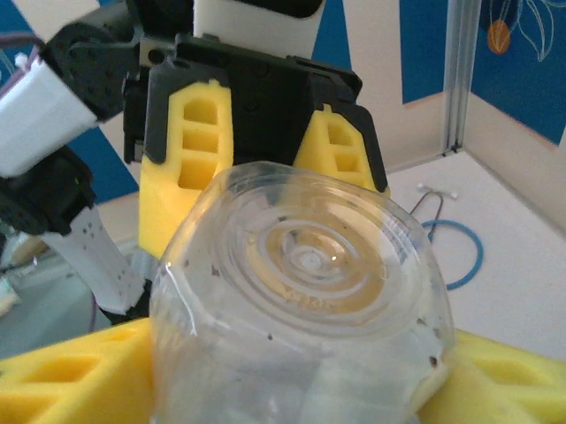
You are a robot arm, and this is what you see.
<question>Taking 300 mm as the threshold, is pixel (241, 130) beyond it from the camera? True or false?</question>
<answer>False.</answer>
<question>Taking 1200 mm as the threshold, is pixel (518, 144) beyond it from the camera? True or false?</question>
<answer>False.</answer>
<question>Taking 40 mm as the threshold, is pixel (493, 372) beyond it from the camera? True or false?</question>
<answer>True.</answer>
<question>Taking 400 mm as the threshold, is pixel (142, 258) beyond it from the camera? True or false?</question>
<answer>True.</answer>
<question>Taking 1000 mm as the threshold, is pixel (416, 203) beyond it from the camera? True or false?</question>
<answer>False.</answer>
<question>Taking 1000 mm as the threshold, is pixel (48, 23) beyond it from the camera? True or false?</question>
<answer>False.</answer>
